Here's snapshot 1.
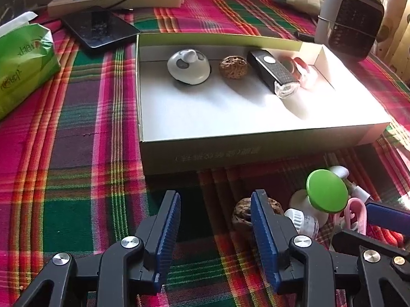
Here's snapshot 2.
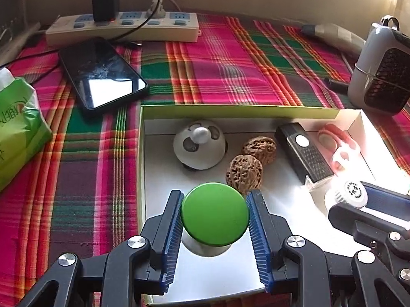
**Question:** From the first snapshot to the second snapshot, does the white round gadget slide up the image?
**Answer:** no

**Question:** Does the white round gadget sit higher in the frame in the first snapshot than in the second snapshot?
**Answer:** yes

